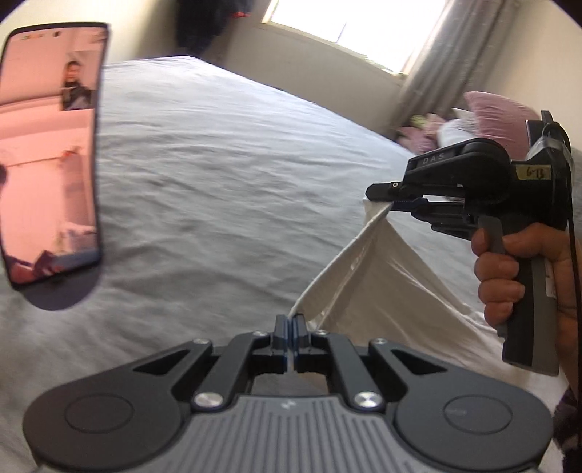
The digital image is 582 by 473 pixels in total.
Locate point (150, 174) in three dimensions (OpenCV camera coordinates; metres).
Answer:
(-0.173, -0.102, 0.299)

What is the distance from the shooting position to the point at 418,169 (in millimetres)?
187

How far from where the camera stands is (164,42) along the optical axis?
1.500m

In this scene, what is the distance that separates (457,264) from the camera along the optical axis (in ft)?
1.555

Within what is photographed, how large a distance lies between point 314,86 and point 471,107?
1.592 meters

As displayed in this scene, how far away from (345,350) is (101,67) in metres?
0.197

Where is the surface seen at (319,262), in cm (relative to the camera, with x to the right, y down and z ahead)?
(3.4, 0.7, 30.0)

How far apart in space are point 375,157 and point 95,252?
34.49 inches

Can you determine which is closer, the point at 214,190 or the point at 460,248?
the point at 214,190

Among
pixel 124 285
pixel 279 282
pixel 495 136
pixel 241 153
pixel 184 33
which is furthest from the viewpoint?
pixel 184 33

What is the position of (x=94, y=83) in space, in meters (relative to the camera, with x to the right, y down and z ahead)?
(-0.115, -0.102, 0.105)

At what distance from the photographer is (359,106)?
2.099 metres

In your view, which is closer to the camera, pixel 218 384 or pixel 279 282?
pixel 218 384

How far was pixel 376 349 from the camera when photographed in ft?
0.282

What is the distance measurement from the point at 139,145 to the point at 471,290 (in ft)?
2.023

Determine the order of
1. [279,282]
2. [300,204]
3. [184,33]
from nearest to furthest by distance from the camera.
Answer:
[279,282], [300,204], [184,33]

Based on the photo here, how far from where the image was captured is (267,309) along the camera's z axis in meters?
0.225

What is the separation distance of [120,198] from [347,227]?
0.301 meters

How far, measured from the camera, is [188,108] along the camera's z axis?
1.773 ft

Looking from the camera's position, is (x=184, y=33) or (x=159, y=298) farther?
(x=184, y=33)

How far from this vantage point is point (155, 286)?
0.197 meters

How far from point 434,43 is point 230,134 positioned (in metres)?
2.264

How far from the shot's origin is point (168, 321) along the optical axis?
7.13 inches
